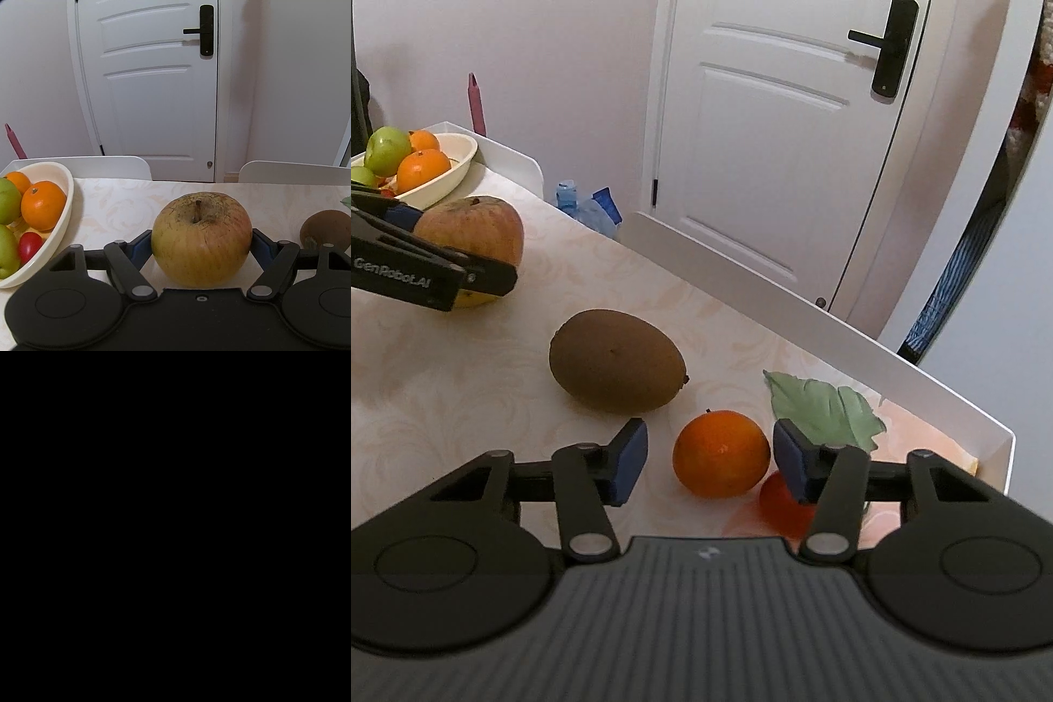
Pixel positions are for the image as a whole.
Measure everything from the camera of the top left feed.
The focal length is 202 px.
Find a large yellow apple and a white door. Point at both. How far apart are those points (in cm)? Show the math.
Large yellow apple: at (201, 239), depth ≈ 11.0 cm
White door: at (151, 94), depth ≈ 100.2 cm
Offset across the image ≈ 60.6 cm
Depth offset = 100.2 - 11.0 = 89.2 cm
Total distance = √(offset across the image² + depth offset²) = √(60.6² + 89.2²) = 107.8 cm
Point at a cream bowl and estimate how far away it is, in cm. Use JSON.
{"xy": [69, 194], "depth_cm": 18.2}
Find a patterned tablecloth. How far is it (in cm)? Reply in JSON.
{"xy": [118, 205], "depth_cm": 21.7}
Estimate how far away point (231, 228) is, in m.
0.117
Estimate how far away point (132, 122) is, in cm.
111.7
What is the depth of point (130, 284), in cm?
6.3
